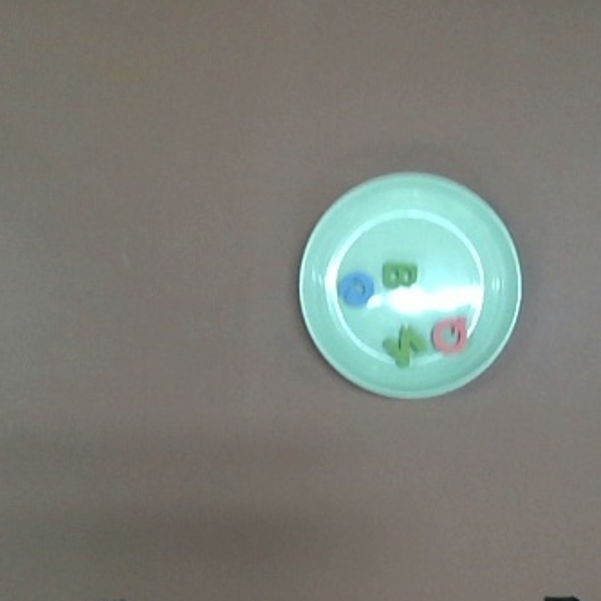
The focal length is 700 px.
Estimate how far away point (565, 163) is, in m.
0.650
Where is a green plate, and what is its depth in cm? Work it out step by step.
Location: (408, 273)
Edge pixels: (410, 174), (410, 397)
Span in the image = 397 - 174 = 223 px
True span ≈ 20.2 cm
Distance from the camera = focal length × true span / span in the image = 700 × 20.2 / 223 = 63.4 cm
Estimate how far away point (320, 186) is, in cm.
64.5
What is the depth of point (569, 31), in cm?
65.1
